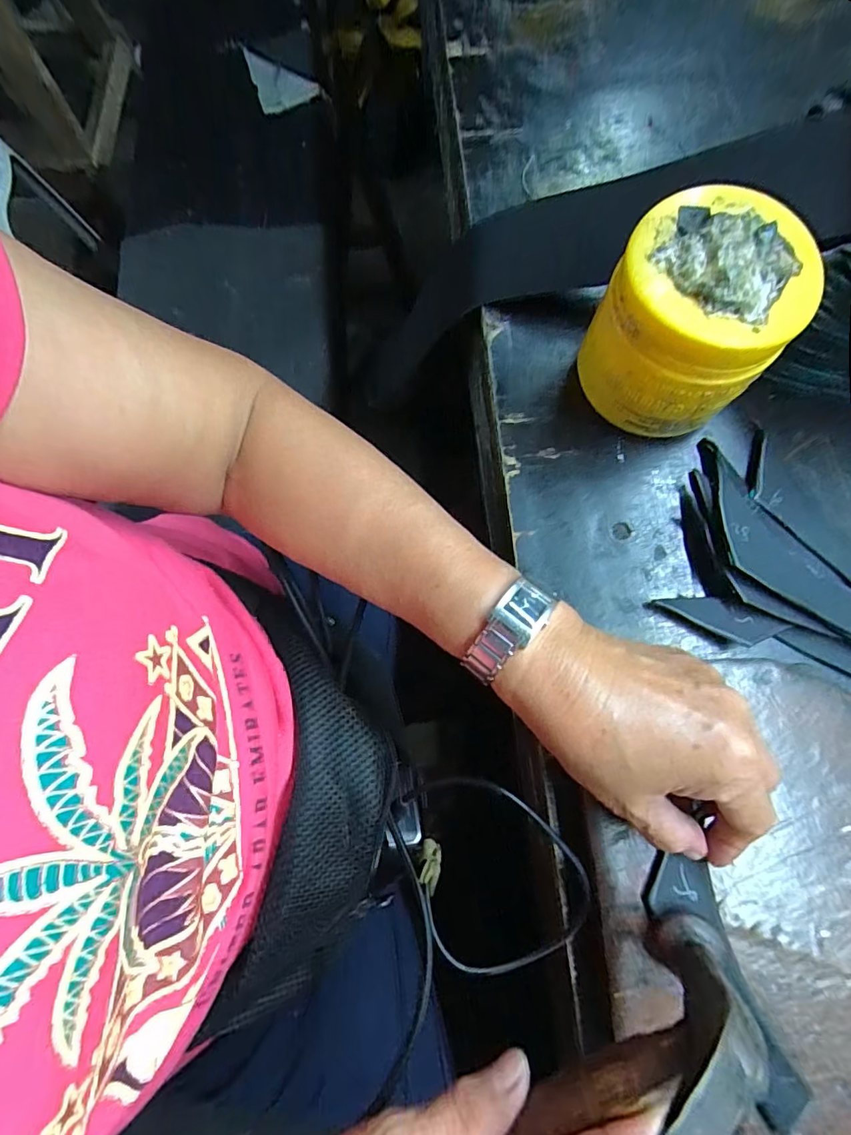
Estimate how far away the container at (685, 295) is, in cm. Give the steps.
Edges: (785, 205), (593, 409)
True size: about 15.6 cm
Size in pixels = sqrt((785 - 593)^2 + (409 - 205)^2) = 280 px
Focal length: about 510 px
Depth = focal length * true size / size in pixels = 510 * 15.6 / 280 = 28.4 cm
